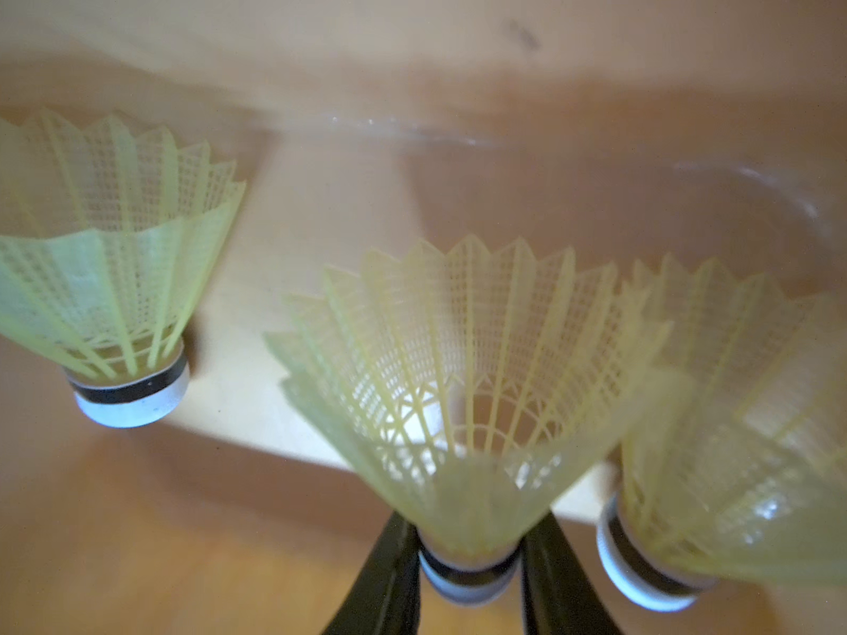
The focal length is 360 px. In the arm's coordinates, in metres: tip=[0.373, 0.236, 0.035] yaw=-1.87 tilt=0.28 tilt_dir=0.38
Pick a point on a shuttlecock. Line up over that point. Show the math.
Shuttlecock: pixel (100, 210)
Spot straight below the gripper: (482, 464)
Error right in the picture ≈ -0.118 m
Error up in the picture ≈ 0.073 m
Picture right, in the arm's axes = (cos(yaw), sin(yaw)) = (cos(-1.87), sin(-1.87)) = (-0.295, -0.956)
Picture up, in the arm's axes = (-sin(yaw), cos(yaw)) = (0.956, -0.295)
Move = error right × picture right + error up × picture up = -0.118 × (-0.295, -0.956) + 0.073 × (0.956, -0.295) = (0.105, 0.091) m
New position = tip + move = (0.373, 0.236) + (0.105, 0.091) = (0.478, 0.327) m
Length of the move = √(0.105² + 0.091²) = 0.139 m
Lined up before moving (within 0.02 m)? 0.139 ≥ 0.02, so no
